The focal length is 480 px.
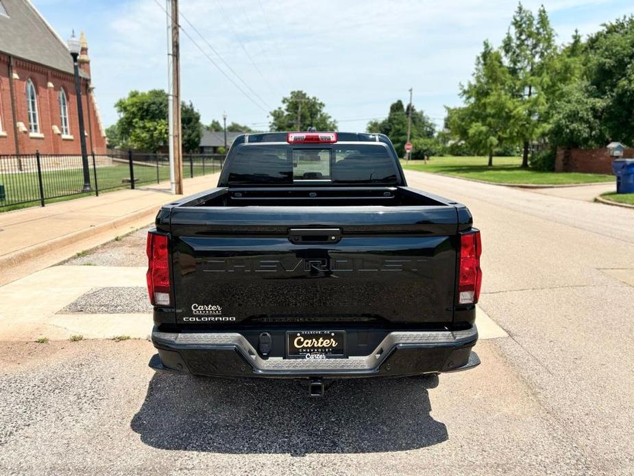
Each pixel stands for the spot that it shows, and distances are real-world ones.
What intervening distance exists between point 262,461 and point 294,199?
2503 millimetres

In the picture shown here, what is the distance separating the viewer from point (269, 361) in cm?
292

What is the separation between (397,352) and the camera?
9.45 ft

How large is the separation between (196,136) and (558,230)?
70716 millimetres

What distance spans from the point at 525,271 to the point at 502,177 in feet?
88.8

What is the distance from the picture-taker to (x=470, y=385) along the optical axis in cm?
398

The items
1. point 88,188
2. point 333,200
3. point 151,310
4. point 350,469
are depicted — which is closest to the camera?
point 350,469

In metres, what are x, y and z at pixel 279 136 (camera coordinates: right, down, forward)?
(-0.38, -1.04, 4.92)

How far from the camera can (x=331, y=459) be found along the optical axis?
2.96 meters

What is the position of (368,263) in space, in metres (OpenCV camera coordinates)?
(0.31, 0.15, 2.87)

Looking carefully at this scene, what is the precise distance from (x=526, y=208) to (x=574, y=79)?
31610mm

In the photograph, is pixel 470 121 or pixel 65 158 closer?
pixel 65 158

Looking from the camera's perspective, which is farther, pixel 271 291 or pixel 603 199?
pixel 603 199

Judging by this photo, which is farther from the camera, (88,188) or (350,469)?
(88,188)

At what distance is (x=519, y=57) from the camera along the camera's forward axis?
142 feet

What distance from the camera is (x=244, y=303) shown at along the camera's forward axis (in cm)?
293

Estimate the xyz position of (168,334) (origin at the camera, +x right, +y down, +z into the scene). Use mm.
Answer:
(-921, 596, 2965)

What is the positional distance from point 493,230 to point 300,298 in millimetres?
9497

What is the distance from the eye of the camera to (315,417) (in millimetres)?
3447

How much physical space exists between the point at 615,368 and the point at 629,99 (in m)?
31.1

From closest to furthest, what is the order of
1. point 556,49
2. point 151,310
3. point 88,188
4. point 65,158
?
1. point 151,310
2. point 88,188
3. point 65,158
4. point 556,49

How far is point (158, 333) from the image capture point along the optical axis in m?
2.99

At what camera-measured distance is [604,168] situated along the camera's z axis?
30734 mm
